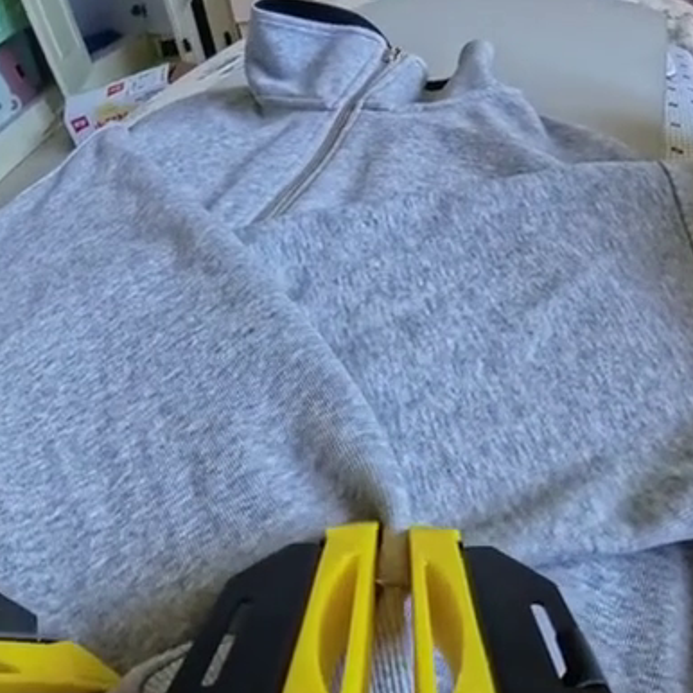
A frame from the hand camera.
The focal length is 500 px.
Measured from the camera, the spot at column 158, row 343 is 38.5 cm away.
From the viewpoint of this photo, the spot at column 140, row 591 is 25.5 cm away.
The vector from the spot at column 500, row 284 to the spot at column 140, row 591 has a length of 32.3 cm.
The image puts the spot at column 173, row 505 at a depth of 29.0 cm.
